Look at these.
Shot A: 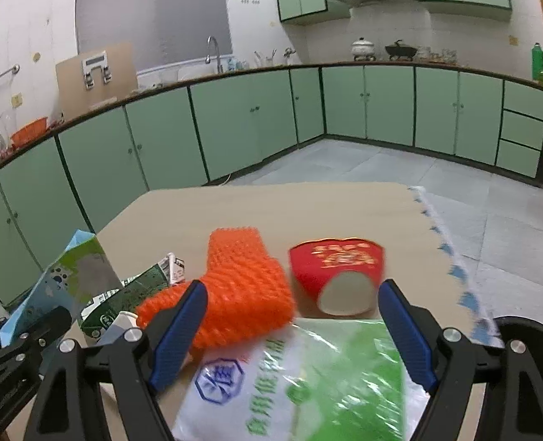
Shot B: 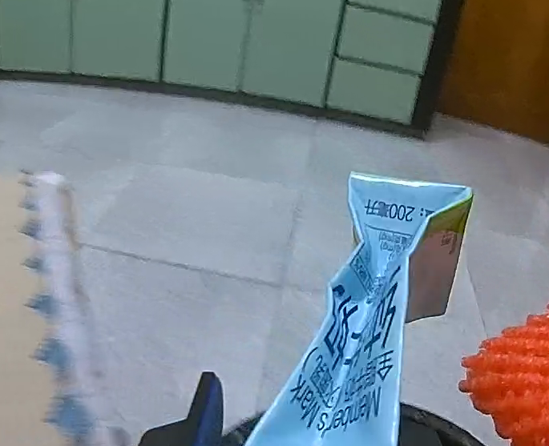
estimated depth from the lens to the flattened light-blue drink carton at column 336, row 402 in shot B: 8.9 centimeters.
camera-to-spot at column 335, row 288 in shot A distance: 18.5 centimeters.
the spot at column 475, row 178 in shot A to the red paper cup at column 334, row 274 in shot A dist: 185.4 centimeters.
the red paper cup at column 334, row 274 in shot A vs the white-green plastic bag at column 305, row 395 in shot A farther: The red paper cup.
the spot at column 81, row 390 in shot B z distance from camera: 20.3 centimeters.
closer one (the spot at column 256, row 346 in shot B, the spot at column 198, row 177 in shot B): The spot at column 256, row 346 in shot B.
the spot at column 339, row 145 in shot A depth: 223.9 centimeters.
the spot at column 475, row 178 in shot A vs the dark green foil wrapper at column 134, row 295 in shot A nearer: The dark green foil wrapper at column 134, row 295 in shot A.
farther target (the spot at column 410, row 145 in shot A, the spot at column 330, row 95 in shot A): The spot at column 330, row 95 in shot A.
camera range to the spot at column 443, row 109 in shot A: 148.5 centimeters.
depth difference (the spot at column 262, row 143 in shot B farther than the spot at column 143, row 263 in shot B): 67.6 centimeters.
